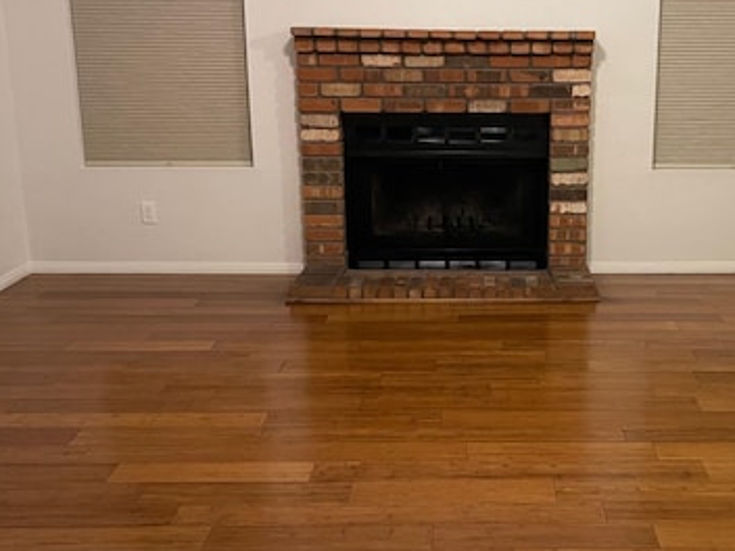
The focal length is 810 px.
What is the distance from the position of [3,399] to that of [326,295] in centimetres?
147

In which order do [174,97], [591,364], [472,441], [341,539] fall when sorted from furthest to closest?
1. [174,97]
2. [591,364]
3. [472,441]
4. [341,539]

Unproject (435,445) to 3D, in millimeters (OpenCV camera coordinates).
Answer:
(221, 536, 2565)

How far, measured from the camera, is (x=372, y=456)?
253 cm

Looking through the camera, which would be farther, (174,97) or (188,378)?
(174,97)

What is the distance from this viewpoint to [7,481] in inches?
99.9

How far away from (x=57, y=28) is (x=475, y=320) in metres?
2.69

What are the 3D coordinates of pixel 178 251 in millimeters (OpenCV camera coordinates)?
(-1024, -139, 4642)

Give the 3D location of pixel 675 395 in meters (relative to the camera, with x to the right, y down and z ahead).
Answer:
(1.11, 0.44, 2.81)

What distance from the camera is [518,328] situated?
3.55 m

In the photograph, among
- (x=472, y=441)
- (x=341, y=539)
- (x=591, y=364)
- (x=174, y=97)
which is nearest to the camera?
(x=341, y=539)

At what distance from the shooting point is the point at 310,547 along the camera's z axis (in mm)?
2105

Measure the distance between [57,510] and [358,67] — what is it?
2568 mm

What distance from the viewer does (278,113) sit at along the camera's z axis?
4381 millimetres

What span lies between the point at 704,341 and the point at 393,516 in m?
1.79

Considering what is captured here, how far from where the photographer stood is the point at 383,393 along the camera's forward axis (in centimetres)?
297

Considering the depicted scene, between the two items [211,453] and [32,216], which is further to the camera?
[32,216]

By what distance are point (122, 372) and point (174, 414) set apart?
50cm

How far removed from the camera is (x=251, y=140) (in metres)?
4.44

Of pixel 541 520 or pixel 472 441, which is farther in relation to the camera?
pixel 472 441

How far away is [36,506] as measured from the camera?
7.84 ft

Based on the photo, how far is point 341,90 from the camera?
13.6 feet

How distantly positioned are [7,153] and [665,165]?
3502 mm
